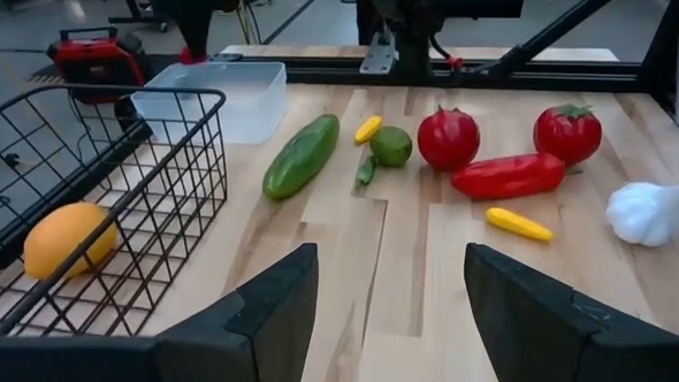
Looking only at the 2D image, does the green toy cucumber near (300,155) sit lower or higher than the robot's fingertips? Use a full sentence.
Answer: In the 2D image, the green toy cucumber near (300,155) appears higher than the robot's fingertips.
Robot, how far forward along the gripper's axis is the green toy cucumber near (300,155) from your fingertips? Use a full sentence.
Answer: For the fingertips to be even with the green toy cucumber near (300,155), the arm must advance 31.7 centimeters.
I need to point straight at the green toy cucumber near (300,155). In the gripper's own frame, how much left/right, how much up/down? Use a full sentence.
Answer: It's 7.7 centimeters to the left and 4.9 centimeters down in the gripper's frame.
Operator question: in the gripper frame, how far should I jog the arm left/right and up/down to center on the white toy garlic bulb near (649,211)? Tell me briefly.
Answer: Go 24.4 centimeters to the right and 7.0 centimeters down.
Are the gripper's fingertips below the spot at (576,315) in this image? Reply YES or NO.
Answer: NO.
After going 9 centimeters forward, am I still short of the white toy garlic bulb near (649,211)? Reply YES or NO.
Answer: YES.
